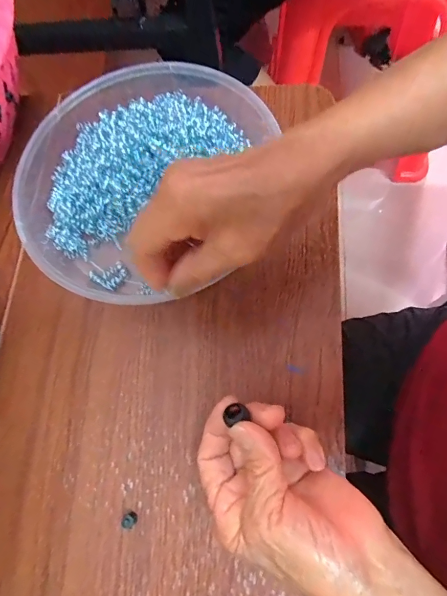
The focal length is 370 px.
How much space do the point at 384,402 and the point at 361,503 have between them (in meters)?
0.238

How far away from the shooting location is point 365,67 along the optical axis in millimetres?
1084

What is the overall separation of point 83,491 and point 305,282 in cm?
23.5

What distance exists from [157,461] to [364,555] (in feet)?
0.500

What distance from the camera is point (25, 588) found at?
267 millimetres

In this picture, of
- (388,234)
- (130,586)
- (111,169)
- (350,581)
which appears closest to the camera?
(350,581)

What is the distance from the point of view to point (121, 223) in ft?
1.106

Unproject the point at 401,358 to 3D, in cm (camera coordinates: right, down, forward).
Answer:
(19.9, 6.7, 41.8)

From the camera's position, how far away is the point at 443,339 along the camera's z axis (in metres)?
0.321

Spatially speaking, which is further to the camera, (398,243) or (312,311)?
(398,243)

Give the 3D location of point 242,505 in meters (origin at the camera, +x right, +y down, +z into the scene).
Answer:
(0.011, 0.119, 0.214)

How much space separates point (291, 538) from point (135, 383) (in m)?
0.168

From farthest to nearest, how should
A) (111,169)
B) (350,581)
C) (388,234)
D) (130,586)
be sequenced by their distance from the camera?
(388,234) → (111,169) → (130,586) → (350,581)

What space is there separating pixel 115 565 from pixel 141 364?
0.140 meters

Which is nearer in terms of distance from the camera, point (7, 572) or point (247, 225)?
point (247, 225)

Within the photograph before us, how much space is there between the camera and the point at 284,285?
30.3cm

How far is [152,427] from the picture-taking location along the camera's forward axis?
0.294 meters

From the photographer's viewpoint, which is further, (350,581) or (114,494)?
(114,494)

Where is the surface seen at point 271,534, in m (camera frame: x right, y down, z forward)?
(0.024, 0.121, 0.191)

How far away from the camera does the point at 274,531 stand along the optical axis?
0.628ft

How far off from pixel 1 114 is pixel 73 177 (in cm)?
7.8

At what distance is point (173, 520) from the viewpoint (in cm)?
26.7

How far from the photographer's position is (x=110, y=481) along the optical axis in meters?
0.282
